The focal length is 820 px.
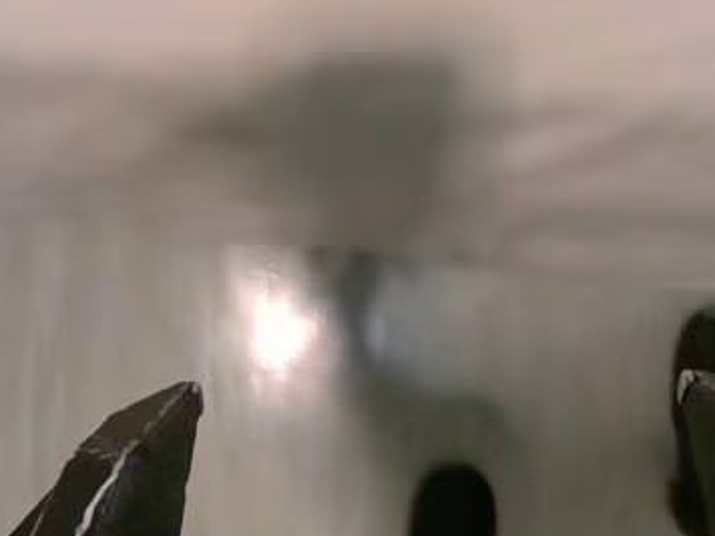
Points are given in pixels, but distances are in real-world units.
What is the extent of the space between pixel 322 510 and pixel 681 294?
33.7 cm

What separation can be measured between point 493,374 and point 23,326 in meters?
0.382

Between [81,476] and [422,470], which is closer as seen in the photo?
[81,476]

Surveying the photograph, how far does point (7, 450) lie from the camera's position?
0.665m

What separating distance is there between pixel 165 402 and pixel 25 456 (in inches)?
24.65

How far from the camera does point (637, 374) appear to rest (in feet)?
2.127

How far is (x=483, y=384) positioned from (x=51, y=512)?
589 millimetres

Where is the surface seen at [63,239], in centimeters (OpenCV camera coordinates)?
(-23.8, -2.3, 66.8)

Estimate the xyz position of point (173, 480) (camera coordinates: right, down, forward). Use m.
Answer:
(-0.022, 0.026, 0.100)

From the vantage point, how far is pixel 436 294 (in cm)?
65.4

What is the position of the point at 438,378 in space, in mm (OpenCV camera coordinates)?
(65, 88, 651)

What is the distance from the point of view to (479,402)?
2.131 ft

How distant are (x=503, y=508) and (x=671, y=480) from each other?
0.139 m

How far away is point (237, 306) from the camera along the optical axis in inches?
26.00

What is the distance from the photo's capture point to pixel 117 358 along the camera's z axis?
0.667m

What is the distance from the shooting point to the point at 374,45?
0.644 feet

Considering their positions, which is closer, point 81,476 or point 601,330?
point 81,476

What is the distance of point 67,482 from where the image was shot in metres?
0.084

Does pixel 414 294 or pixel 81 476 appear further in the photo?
pixel 414 294

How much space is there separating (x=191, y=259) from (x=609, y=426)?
0.362 meters

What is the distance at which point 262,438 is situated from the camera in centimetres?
66.0
